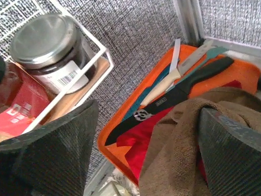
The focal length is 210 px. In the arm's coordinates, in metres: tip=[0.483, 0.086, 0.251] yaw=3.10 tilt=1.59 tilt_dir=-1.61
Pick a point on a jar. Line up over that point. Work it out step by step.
Jar: at (49, 49)
Going straight down, the gripper lands at: (194, 186)
Offset right in the picture ~ -0.079 m
Offset up in the picture ~ 0.059 m
Picture right, in the arm's axes = (cos(yaw), sin(yaw)) = (cos(3.10), sin(3.10)) = (-0.999, 0.042)
Picture up, in the arm's axes = (-sin(yaw), cos(yaw)) = (-0.042, -0.999)
Move = offset right * picture right + offset up * picture up = -0.079 * (-0.999, 0.042) + 0.059 * (-0.042, -0.999) = (0.076, -0.062) m
Goal = tip + move = (0.483, 0.086) + (0.076, -0.062) = (0.559, 0.024) m
Length of the move = sqrt(0.076**2 + (-0.062)**2) = 0.098 m
Lined up before moving (within 0.02 m)? 0.098 >= 0.02, so no
